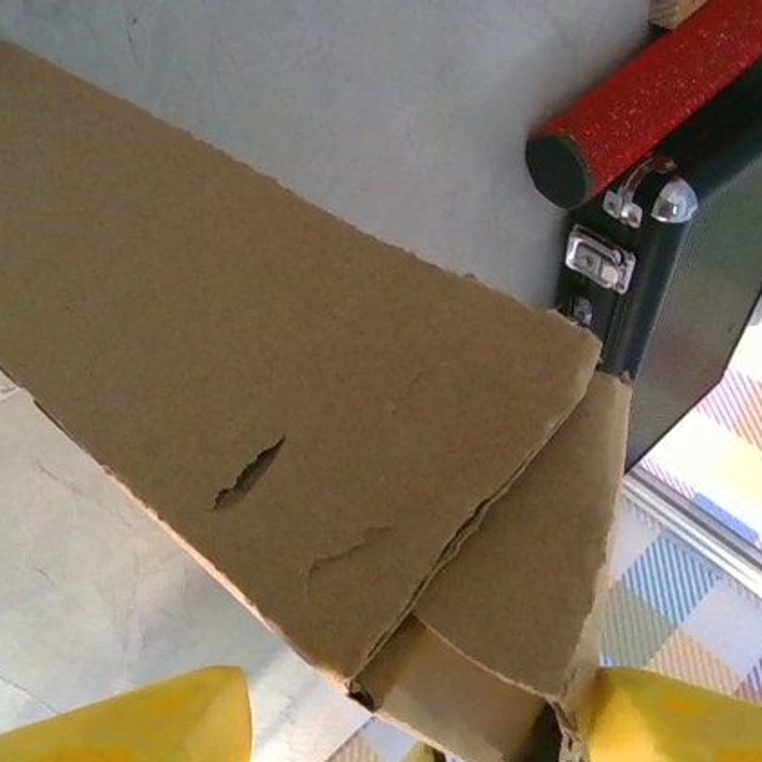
In gripper-forward terms, how far away is the cylinder from the tips?
A: 483 millimeters B: 795 millimeters C: 294 millimeters D: 1306 millimeters
C
Which way is the cylinder, left or right of the gripper jaws?
A: right B: left
A
Which direction and how far sideways to align the fingertips with the case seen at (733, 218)?
A: left by 176 millimeters B: right by 176 millimeters
B
In the wrist image, what vertical offset does the cylinder have from the end effector's pointing axis?
A: up by 77 millimeters B: down by 77 millimeters
A
Along the gripper's pointing direction, how far is the fingertip plane from the case?
A: 522 millimeters B: 334 millimeters
B
